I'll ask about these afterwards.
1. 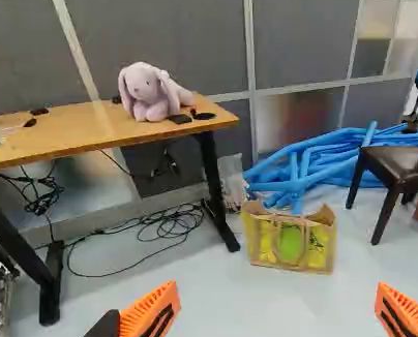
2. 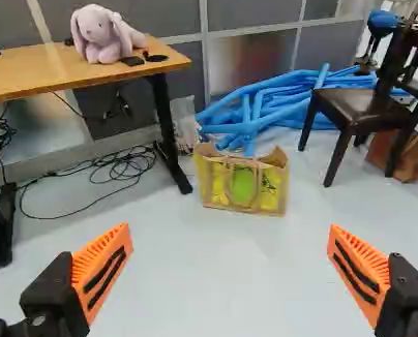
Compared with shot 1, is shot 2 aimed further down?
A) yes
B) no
A) yes

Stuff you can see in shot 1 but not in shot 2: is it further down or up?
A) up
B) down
A) up

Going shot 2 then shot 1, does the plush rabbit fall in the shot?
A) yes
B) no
A) yes

